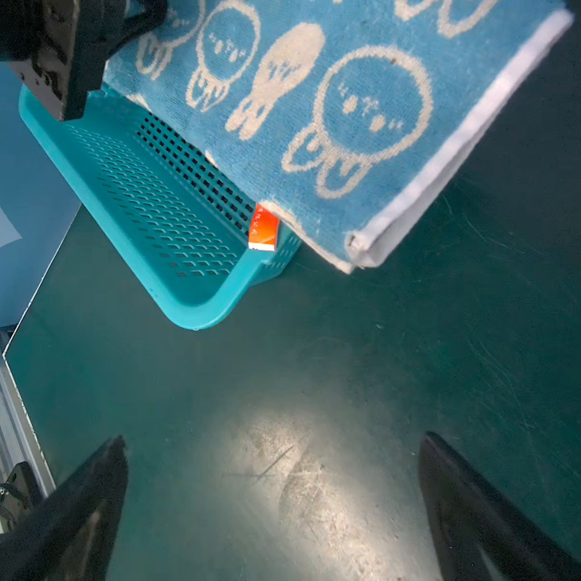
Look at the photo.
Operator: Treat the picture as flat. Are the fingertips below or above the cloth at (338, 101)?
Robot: Below.
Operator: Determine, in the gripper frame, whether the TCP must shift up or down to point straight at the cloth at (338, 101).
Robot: Up.
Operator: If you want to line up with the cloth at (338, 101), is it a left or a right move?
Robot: Right.
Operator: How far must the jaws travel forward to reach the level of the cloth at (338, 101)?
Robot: 4.0 inches.
